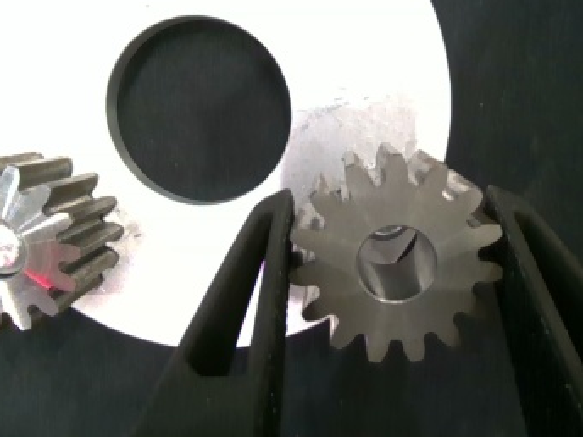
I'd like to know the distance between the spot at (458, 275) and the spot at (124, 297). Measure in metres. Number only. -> 0.101
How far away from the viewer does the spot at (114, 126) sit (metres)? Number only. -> 0.157
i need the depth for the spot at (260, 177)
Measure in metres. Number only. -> 0.159
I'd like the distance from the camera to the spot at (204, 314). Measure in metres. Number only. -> 0.087
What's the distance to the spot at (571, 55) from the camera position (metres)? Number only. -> 0.146
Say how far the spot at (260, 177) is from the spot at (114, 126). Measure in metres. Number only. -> 0.042
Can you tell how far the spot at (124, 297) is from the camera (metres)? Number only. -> 0.164
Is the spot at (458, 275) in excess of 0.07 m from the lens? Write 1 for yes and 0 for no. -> 1
